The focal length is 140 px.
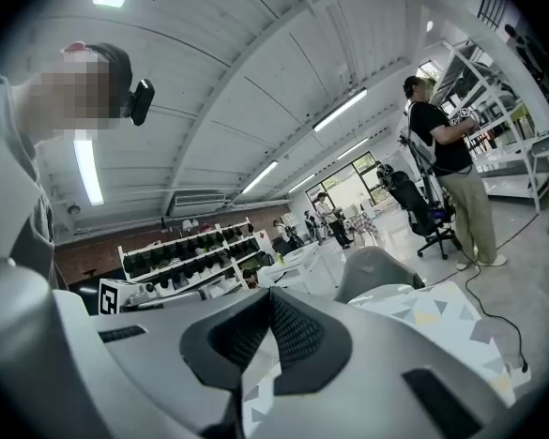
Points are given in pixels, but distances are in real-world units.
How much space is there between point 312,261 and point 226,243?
82.20 inches

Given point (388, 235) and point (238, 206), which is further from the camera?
point (238, 206)

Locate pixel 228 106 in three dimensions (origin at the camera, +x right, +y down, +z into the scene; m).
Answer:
(-0.623, -1.530, 1.561)

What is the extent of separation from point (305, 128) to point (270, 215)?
10.679ft

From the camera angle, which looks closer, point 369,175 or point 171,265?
point 171,265

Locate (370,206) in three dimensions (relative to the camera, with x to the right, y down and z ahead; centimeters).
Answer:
(343.4, -44.8, 451.1)

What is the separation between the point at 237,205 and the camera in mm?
4295

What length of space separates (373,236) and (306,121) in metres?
3.028

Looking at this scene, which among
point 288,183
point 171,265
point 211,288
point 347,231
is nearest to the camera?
point 171,265

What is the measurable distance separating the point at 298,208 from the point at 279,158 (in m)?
2.331

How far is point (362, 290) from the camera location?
772mm

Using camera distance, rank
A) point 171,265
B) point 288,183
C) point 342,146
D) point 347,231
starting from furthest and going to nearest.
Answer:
1. point 288,183
2. point 342,146
3. point 347,231
4. point 171,265

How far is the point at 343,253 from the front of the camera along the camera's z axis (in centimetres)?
330.7

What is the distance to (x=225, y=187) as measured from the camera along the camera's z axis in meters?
3.369

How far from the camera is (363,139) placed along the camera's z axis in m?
3.753

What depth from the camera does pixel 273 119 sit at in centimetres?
216.6

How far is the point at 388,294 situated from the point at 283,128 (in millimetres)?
2948

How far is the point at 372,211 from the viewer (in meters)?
4.503

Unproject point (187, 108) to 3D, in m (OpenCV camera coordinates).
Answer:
(-1.060, -1.347, 1.286)

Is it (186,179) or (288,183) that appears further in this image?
(288,183)

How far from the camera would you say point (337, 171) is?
459.9 centimetres

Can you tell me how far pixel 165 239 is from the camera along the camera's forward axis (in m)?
2.337

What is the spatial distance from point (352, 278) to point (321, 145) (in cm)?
403.3
